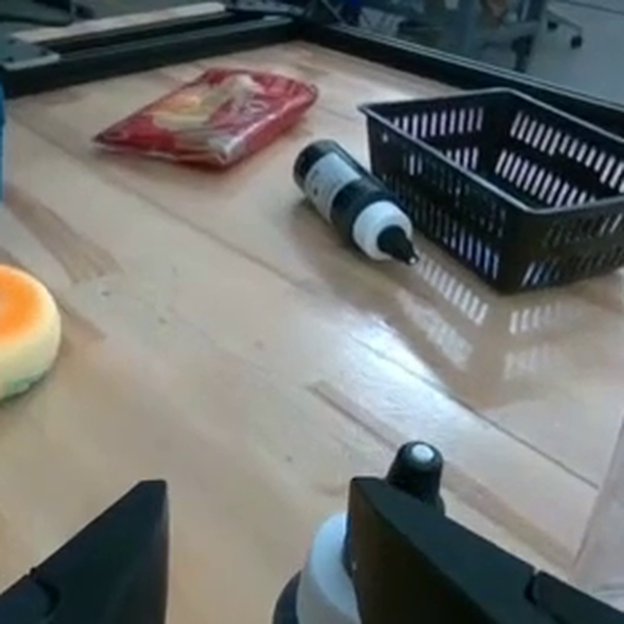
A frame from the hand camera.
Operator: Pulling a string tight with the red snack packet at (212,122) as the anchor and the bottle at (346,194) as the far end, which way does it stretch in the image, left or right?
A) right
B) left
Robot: A)
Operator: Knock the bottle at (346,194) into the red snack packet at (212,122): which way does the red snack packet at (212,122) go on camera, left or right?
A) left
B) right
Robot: A)
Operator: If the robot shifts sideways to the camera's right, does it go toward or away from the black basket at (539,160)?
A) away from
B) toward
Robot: B)
